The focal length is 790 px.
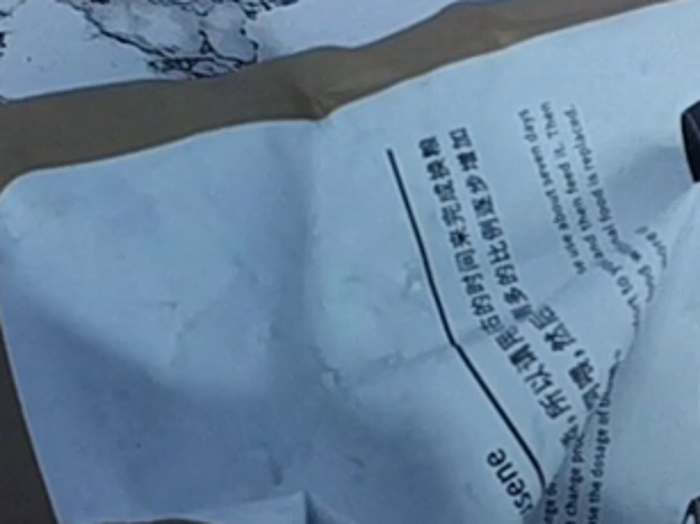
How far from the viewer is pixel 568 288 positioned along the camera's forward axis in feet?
0.604

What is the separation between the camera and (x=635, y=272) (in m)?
0.182

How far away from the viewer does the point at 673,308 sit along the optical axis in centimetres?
18.4

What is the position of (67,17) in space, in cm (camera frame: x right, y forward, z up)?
(-9.9, 25.4, 8.6)

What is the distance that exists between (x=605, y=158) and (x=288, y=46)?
11.9 centimetres

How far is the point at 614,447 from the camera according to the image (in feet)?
0.595

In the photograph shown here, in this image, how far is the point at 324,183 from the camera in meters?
0.206

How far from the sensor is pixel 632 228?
189 mm

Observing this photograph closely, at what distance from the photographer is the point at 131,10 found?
0.258 metres

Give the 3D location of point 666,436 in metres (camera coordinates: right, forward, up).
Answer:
(0.078, 0.180, -0.043)

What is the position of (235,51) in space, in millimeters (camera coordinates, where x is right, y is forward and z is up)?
(-38, 259, 72)

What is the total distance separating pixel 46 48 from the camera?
9.83 inches

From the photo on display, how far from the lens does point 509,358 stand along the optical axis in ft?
0.565

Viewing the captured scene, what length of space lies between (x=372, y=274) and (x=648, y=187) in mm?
74
